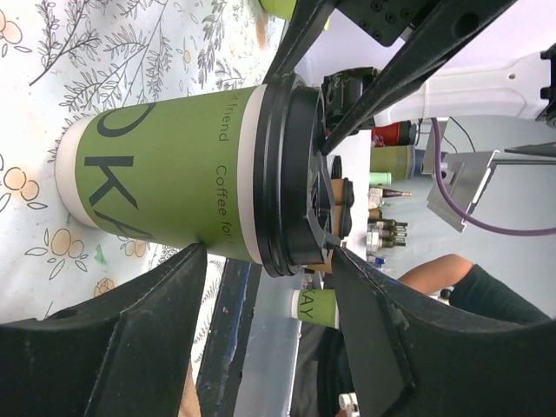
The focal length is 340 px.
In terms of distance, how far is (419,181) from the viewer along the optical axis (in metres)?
2.790

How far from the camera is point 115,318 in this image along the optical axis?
69 millimetres

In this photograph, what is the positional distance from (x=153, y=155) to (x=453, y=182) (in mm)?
979

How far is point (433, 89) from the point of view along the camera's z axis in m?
0.426

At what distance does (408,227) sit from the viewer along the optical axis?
2723 mm

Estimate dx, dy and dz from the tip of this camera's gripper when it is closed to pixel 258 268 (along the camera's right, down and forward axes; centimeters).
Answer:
(-1.6, 6.0, 32.4)

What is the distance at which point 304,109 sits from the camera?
12.8 centimetres

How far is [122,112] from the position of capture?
16.0cm

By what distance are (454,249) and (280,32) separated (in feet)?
8.530

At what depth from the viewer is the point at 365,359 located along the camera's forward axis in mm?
97

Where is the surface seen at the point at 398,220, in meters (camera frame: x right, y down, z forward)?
(1.028, 0.069, 2.749)

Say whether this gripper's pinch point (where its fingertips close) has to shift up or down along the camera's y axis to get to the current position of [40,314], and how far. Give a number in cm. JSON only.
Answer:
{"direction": "down", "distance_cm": 2.9}

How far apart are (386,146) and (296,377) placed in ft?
7.941

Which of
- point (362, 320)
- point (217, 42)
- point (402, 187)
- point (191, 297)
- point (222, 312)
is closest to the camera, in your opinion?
point (362, 320)

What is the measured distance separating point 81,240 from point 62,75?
8.0 cm

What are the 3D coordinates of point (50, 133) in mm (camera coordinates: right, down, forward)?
(-101, -36, 154)

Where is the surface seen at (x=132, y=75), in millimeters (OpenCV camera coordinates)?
(-84, -83, 205)

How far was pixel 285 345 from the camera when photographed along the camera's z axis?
27.18 inches

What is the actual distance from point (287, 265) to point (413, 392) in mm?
78

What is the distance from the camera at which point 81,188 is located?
0.154 meters

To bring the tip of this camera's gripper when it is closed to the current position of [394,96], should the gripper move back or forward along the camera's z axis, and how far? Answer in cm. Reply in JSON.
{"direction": "forward", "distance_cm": 4.4}

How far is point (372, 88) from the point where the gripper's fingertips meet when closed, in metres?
0.089

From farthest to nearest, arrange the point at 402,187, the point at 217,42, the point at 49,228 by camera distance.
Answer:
the point at 402,187, the point at 217,42, the point at 49,228

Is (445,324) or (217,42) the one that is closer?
(445,324)

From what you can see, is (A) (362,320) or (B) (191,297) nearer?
(A) (362,320)

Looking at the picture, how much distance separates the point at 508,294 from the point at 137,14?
3.163ft

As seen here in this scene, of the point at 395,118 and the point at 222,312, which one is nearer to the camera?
the point at 222,312
